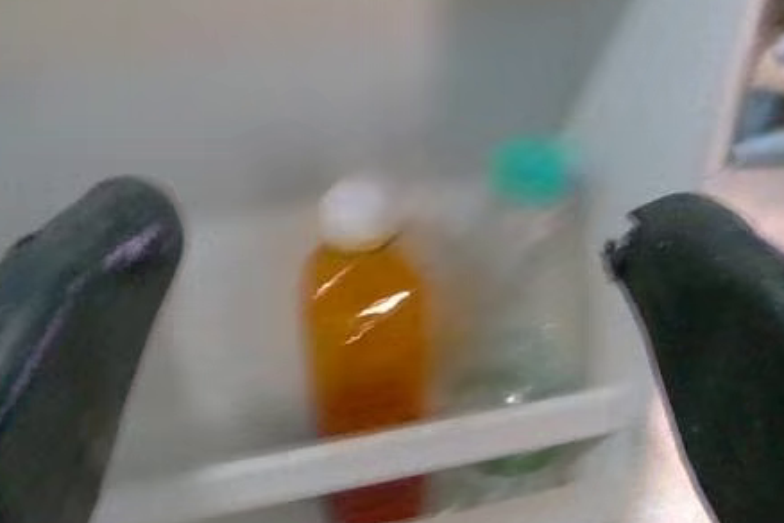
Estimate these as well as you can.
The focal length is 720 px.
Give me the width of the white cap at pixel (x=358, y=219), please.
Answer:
The white cap at pixel (x=358, y=219) is roughly 32 mm across.
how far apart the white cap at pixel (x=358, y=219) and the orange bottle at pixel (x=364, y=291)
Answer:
The estimated distance from the orange bottle at pixel (x=364, y=291) to the white cap at pixel (x=358, y=219) is 30 mm.
